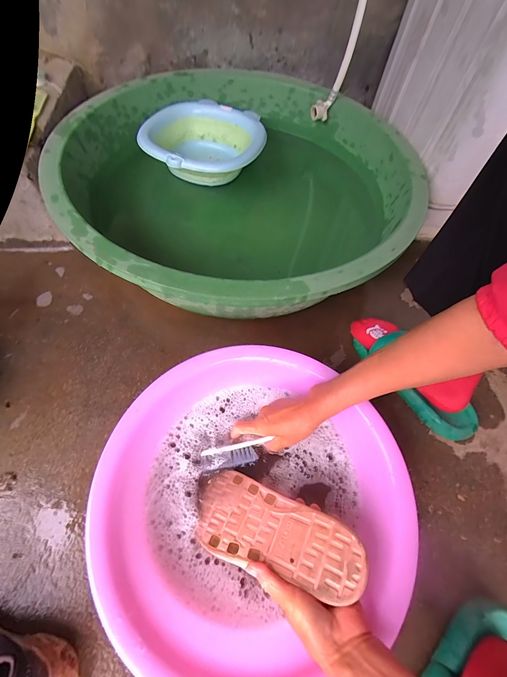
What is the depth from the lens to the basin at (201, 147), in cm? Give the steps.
Opposite edges: (136, 141), (266, 141)
Actual size across the view: about 32.0 cm
Apparent size = 266 - 136 = 130 px
Focal length: about 300 px
Depth = focal length * actual size / apparent size = 300 * 32.0 / 130 = 73.8 cm
